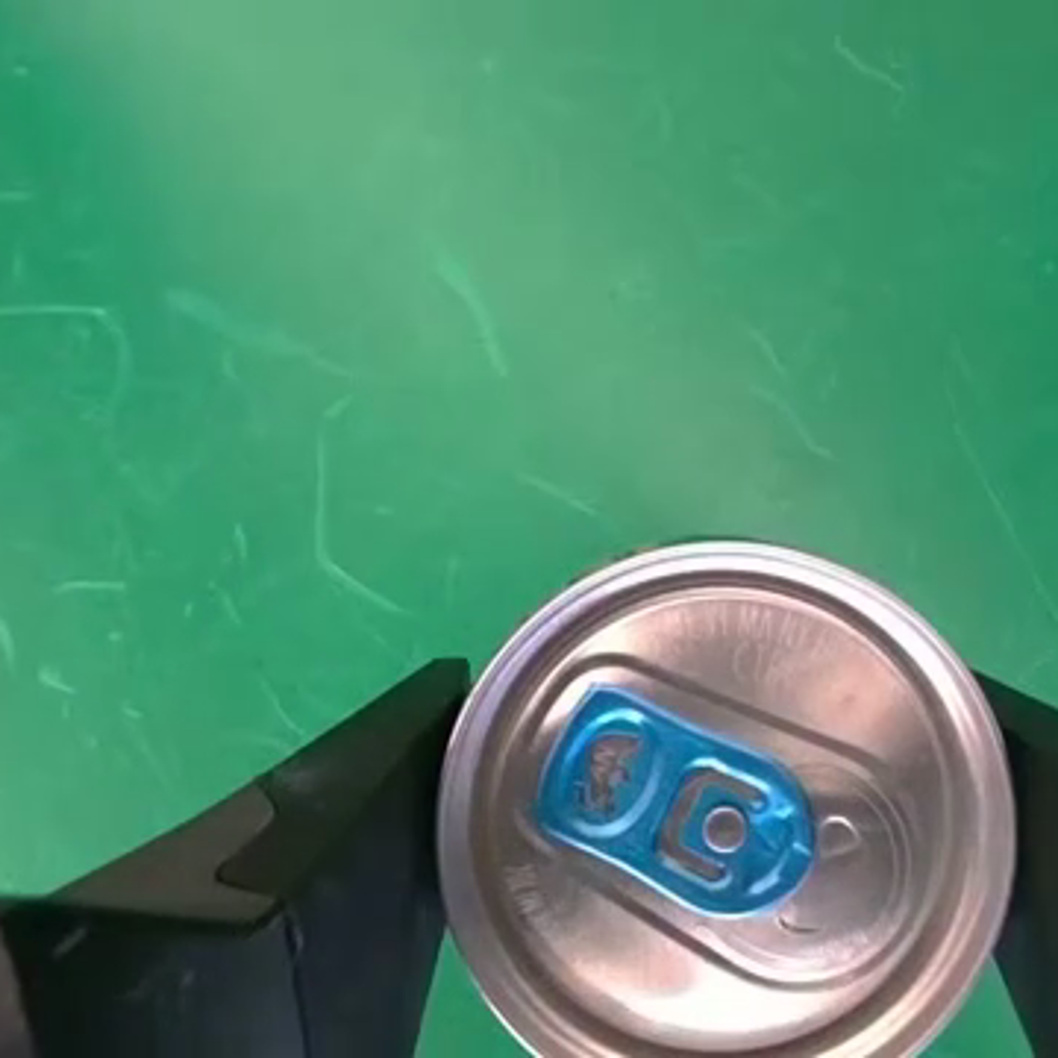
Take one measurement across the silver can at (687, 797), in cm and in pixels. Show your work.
True size ≈ 5.3 cm
Edges: (442, 797), (1009, 797)
Size in the image = 1009 - 442 = 567 px
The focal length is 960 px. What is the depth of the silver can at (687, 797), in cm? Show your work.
Distance = focal length * true size / size in the image = 960 * 5.3 / 567 = 9.0 cm
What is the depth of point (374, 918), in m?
0.073
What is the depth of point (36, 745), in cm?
22.7
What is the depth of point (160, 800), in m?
0.226
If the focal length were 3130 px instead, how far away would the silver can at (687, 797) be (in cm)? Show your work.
Distance = focal length * true size / size in the image = 3130 * 5.3 / 567 = 29.3 cm
